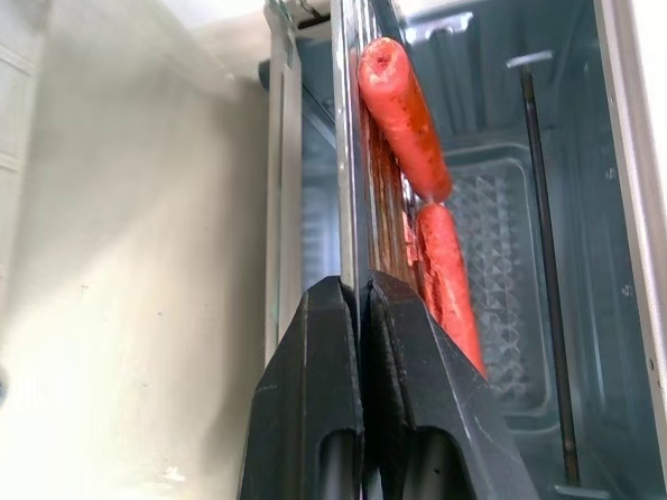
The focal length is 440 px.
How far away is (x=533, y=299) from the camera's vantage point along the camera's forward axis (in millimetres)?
326

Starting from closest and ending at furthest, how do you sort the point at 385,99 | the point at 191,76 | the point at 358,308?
the point at 358,308, the point at 385,99, the point at 191,76

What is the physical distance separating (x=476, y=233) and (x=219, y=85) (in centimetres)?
21.5

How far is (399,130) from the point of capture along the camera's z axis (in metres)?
0.13

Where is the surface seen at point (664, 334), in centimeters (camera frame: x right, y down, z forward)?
(10.9, 2.8, 14.7)

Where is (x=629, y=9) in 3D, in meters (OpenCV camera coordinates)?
(0.107, -0.087, 0.160)

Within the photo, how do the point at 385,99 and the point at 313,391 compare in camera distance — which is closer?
the point at 313,391

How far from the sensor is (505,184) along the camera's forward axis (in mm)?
344

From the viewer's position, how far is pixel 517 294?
32.9cm

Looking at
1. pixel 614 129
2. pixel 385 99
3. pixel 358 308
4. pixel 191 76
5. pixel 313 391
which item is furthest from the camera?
pixel 191 76

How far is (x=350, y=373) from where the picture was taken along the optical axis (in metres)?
0.06

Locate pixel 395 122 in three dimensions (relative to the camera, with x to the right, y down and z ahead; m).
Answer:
(0.017, -0.035, 0.123)

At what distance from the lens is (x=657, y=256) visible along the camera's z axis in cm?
14.8

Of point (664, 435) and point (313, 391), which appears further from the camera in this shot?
point (664, 435)

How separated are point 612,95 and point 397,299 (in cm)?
14.3

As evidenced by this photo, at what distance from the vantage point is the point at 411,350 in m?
0.07

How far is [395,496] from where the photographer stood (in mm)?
65

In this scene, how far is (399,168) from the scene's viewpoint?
0.540ft

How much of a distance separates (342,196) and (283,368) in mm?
40

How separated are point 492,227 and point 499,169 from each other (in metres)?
0.05

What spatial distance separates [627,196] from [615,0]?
2.92 inches

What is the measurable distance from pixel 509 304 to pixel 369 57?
0.870 ft

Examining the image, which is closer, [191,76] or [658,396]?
[658,396]
